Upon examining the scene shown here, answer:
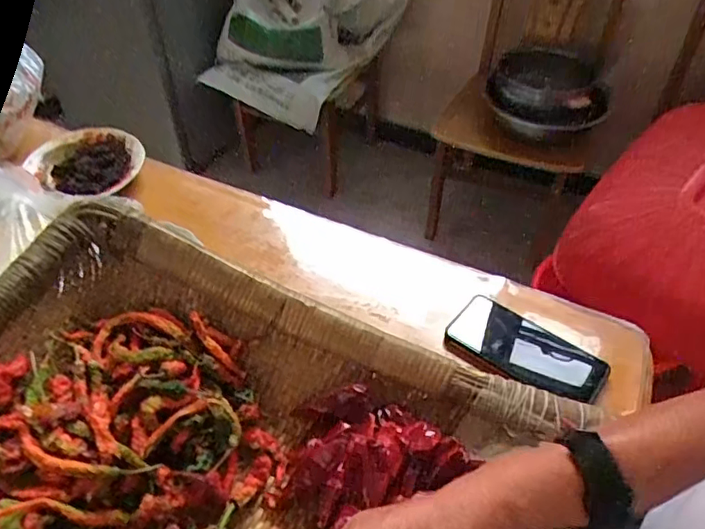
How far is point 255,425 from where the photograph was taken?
54.9cm

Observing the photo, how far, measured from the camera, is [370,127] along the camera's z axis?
1.81 m

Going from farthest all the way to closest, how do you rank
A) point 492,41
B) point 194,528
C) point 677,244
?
point 677,244 > point 492,41 > point 194,528

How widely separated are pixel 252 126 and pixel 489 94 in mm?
777

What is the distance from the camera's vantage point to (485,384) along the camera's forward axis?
0.53 meters

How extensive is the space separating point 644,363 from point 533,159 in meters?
0.99

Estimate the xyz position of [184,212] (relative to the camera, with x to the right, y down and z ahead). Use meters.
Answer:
(-0.239, -0.073, 0.784)

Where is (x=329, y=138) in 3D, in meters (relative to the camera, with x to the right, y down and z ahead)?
(-0.070, -0.390, 1.710)

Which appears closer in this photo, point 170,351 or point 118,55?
point 170,351

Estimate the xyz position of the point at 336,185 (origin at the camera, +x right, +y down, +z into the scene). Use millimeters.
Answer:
(-54, -274, 1902)

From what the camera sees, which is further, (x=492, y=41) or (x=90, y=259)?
(x=492, y=41)

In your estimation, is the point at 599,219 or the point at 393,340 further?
the point at 599,219

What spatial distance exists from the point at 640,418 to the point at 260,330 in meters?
0.35

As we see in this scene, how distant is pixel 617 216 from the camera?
120.2 centimetres

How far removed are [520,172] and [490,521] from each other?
1417mm

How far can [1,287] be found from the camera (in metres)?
0.50

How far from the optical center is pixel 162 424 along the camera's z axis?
0.50 metres

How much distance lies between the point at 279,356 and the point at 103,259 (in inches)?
8.22

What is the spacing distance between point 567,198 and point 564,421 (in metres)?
1.34

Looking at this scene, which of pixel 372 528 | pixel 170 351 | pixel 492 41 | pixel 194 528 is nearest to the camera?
pixel 372 528

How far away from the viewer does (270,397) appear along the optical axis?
0.56 meters

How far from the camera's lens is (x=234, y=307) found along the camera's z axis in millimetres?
558

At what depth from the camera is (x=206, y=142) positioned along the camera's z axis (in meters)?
1.81
